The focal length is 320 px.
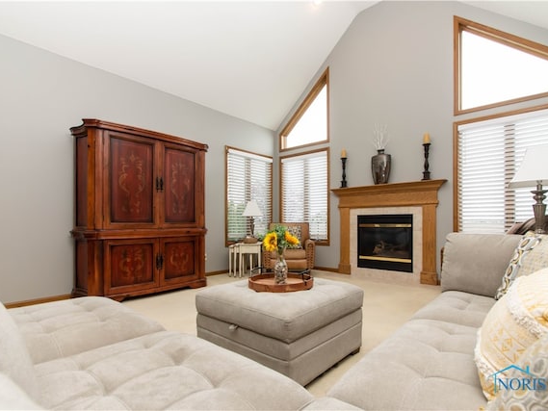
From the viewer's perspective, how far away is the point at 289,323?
1653mm

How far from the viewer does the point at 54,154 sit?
12.0ft

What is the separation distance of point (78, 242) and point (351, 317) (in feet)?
10.5

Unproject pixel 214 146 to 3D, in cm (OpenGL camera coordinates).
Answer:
(-98, 97, -531)

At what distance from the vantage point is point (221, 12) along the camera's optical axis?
13.2 ft

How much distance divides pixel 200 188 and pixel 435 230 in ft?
10.9

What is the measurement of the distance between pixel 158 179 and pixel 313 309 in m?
2.87

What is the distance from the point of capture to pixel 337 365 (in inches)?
79.5

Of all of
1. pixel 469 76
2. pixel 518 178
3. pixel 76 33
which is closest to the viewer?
pixel 518 178

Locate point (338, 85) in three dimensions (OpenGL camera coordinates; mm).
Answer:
(1127, 2090, -5454)

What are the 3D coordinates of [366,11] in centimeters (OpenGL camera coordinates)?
(150, 315, -507)

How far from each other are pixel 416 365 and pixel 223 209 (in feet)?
15.0

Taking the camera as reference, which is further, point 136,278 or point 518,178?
point 136,278

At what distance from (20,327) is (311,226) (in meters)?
4.69

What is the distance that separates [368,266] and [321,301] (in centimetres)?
332

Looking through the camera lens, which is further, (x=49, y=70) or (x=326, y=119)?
(x=326, y=119)

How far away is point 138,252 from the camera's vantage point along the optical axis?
3.76 m

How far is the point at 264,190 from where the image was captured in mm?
6214

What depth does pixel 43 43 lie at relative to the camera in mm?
3524

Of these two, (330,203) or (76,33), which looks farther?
(330,203)

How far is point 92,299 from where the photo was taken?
2.00 meters

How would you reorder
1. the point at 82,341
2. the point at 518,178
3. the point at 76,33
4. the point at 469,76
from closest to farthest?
the point at 82,341, the point at 518,178, the point at 76,33, the point at 469,76

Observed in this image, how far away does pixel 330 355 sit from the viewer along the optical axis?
6.25 ft
